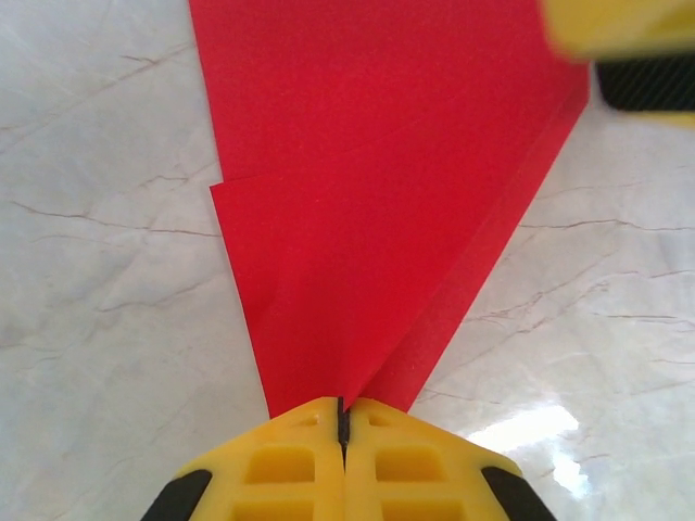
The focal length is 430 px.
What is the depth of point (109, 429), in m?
0.095
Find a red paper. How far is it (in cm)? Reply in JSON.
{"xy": [389, 132], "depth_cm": 10.3}
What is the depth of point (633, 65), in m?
0.068
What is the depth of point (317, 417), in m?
0.081
